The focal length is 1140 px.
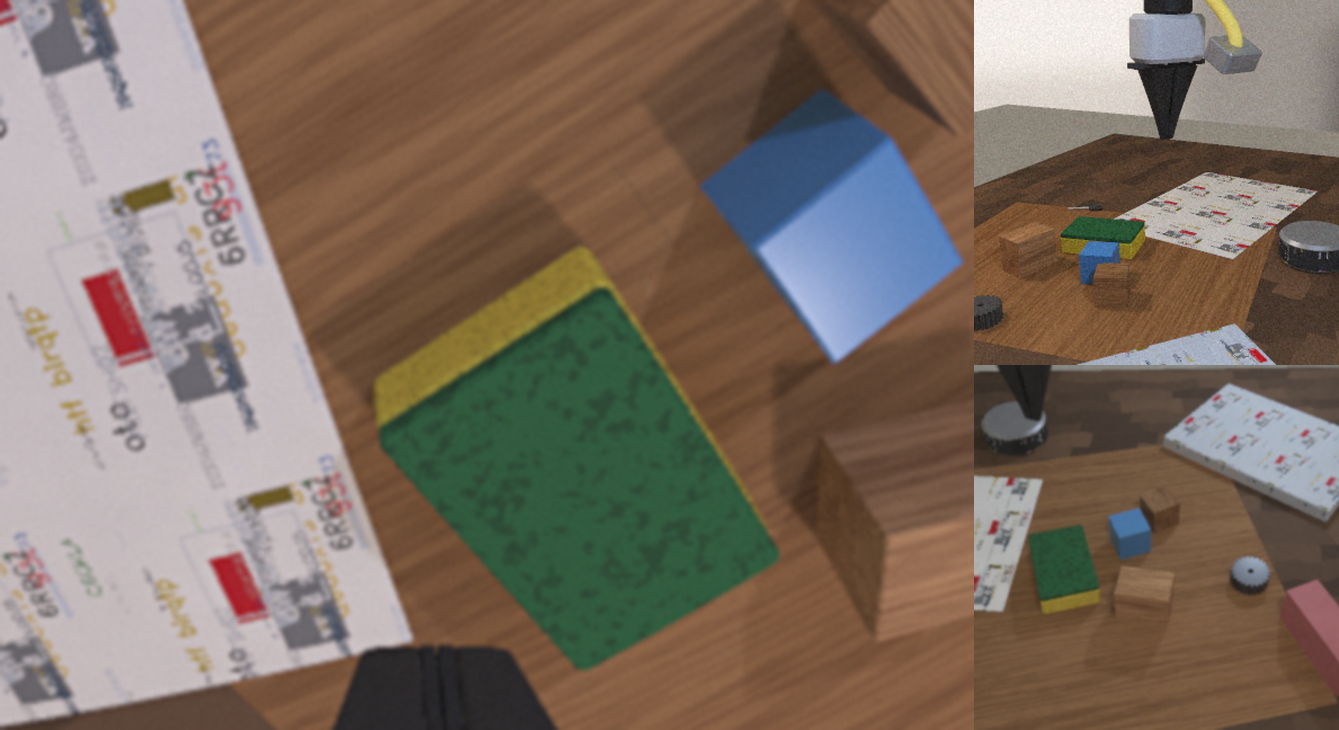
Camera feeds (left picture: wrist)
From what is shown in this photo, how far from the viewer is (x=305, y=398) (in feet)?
0.895

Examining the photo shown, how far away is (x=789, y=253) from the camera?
0.751 ft

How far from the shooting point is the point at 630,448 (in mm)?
258

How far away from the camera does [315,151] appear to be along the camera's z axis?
243 millimetres

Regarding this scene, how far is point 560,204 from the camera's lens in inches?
10.13

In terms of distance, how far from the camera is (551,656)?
326 millimetres
